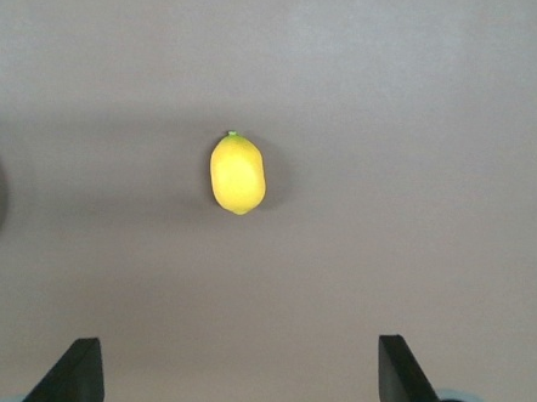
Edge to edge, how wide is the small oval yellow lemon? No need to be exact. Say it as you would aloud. Five centimetres.
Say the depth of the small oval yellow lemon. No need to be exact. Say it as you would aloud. Fifty centimetres.
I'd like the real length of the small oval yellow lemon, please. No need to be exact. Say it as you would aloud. Nine centimetres.
